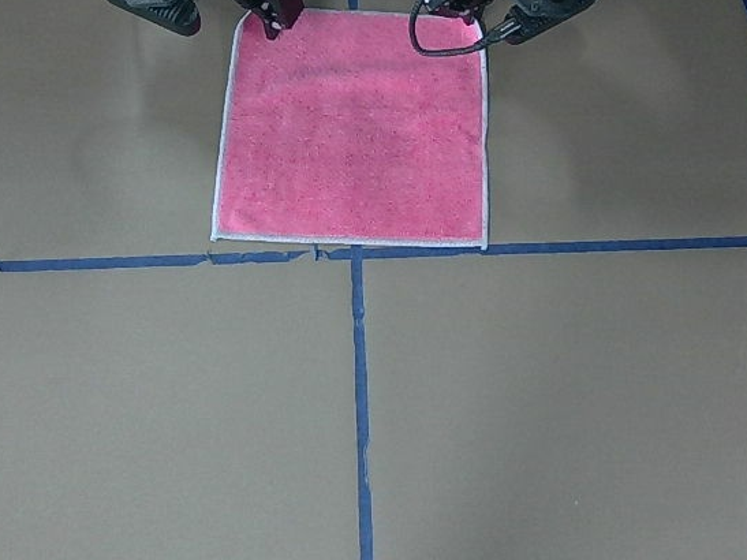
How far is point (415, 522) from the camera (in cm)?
74.7
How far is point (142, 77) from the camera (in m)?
0.892
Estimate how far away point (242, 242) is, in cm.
82.9
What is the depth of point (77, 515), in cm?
74.3
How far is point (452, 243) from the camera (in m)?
0.840
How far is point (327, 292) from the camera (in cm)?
81.6
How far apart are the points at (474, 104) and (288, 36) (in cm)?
19.1
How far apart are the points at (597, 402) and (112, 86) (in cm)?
52.3
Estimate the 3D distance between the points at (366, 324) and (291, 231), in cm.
10.6
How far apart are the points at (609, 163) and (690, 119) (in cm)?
9.5
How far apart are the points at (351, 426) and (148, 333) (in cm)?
18.8
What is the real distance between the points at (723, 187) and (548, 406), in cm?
26.4
